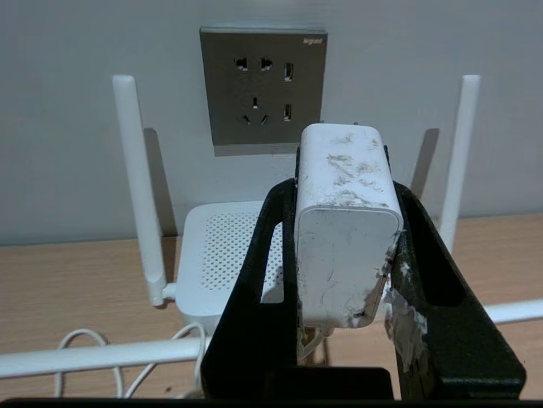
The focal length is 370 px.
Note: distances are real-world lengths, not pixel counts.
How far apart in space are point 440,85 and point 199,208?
0.234 metres

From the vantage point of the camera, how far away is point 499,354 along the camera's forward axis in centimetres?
6.5

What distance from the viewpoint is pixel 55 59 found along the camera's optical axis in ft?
0.853

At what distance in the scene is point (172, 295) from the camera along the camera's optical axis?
0.963 ft

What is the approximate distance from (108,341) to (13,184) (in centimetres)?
15.2

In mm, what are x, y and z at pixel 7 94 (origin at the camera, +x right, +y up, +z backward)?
(-184, 76, -276)

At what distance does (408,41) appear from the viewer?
266 mm

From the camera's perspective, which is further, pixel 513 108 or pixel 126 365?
pixel 513 108

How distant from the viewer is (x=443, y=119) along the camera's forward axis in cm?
30.8

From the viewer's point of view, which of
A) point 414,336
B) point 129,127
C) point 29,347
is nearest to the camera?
point 414,336

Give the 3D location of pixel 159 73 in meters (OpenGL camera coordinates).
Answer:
(-0.077, 0.091, -0.268)

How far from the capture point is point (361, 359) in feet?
0.880

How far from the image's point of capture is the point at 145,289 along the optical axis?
1.043 ft

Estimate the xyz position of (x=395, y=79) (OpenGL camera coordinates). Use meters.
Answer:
(0.098, 0.097, -0.281)

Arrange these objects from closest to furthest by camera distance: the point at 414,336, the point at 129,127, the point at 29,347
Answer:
1. the point at 414,336
2. the point at 129,127
3. the point at 29,347

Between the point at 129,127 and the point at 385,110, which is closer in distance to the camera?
the point at 129,127

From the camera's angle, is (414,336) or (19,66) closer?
(414,336)

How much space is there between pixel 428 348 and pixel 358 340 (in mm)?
227

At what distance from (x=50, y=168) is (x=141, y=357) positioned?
0.166m

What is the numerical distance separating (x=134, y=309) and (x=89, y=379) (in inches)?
2.24

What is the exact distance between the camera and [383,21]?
0.254 m

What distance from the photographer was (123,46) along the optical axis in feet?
0.840

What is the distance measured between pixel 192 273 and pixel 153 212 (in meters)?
0.063
